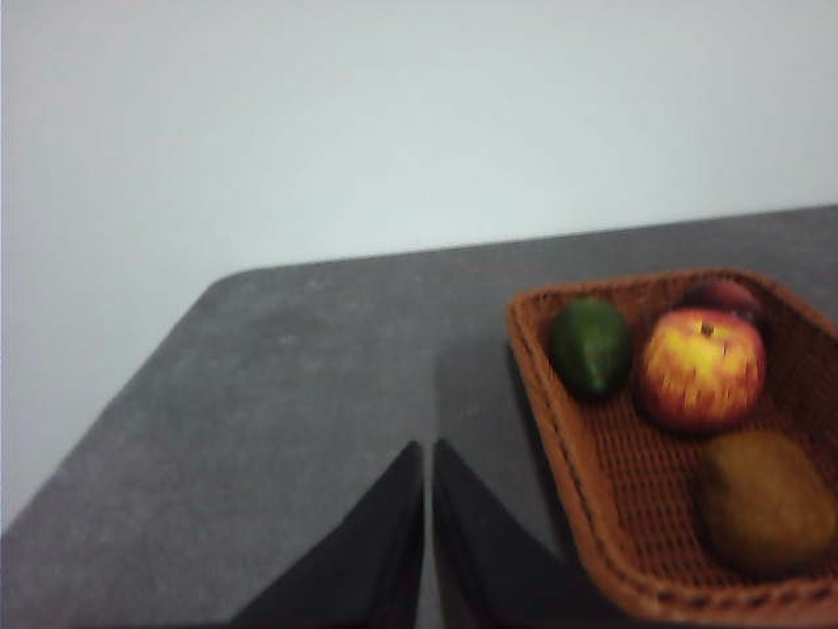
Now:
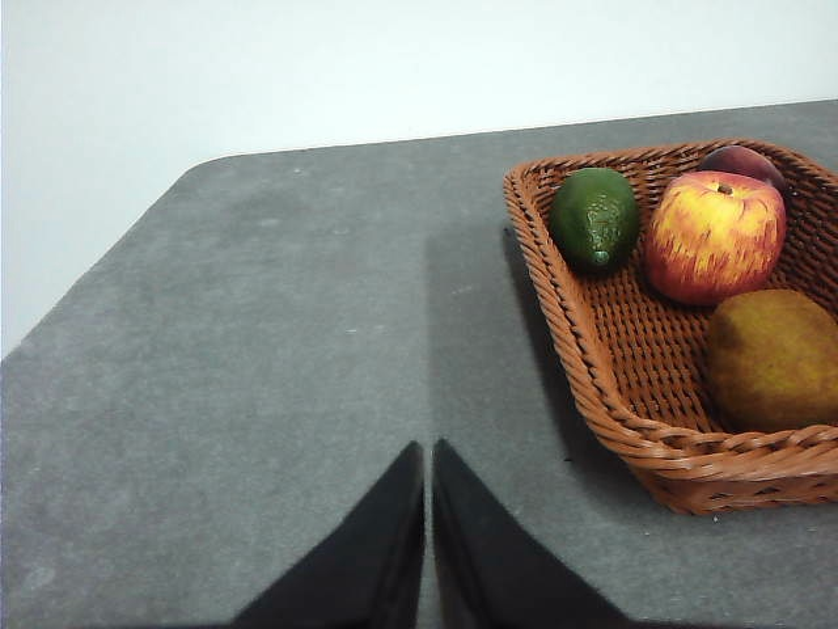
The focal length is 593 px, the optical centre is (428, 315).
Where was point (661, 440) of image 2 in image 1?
[656, 595]
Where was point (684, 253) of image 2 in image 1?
[673, 389]
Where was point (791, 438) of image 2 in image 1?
[774, 594]
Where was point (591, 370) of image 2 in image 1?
[590, 521]
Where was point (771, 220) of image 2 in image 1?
[751, 360]
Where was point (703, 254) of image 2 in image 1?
[691, 391]
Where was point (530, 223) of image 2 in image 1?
[531, 358]
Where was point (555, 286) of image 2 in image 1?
[556, 427]
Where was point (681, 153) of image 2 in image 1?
[669, 281]
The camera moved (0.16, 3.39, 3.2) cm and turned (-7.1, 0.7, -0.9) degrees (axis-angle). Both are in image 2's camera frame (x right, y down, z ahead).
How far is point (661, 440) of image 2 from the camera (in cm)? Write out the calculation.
Match in image 1: (656, 595)
Lens distortion: small
With the camera's turn undone = (656, 595) rotated by (7.1, -0.7, 0.9) degrees = (633, 512)
Shift in y = 512 - 440 = 72 px
Pixels from centre = 512 - 315 = 197 px
Depth = (focal length * move down - pixels from centre * move ahead) / shift = (593 * 3.39 - 197 * 3.2) / 72 = (2010.27 - 630.4) / 72 = 1379.87 / 72 = 19.2 cm
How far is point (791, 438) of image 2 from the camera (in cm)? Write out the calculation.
Match in image 1: (774, 594)
Lens distortion: small
With the camera's turn undone = (774, 594) rotated by (7.1, -0.7, 0.9) degrees = (744, 512)
Shift in y = 512 - 438 = 74 px
Pixels from centre = 512 - 315 = 197 px
Depth = (focal length * move down - pixels from centre * move ahead) / shift = (593 * 3.39 - 197 * 3.2) / 74 = (2010.27 - 630.4) / 74 = 1379.87 / 74 = 18.6 cm
